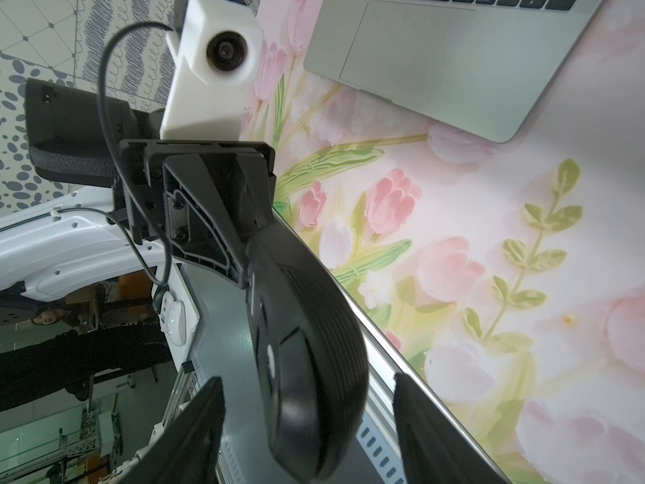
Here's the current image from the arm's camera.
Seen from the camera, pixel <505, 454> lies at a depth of 258 millimetres.
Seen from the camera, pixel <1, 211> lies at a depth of 477 millimetres.
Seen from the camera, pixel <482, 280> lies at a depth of 265 millimetres.
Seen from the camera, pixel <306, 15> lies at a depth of 412 millimetres.
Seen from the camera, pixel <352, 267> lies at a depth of 366 millimetres.
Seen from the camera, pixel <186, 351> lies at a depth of 718 millimetres.
